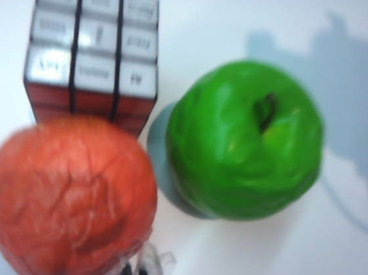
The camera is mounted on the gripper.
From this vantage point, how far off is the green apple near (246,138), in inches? approx. 5.0 inches
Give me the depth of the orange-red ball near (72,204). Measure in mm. approx. 105 millimeters
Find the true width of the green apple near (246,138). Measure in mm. approx. 75 millimeters
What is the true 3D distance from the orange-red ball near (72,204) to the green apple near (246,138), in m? approx. 0.076 meters
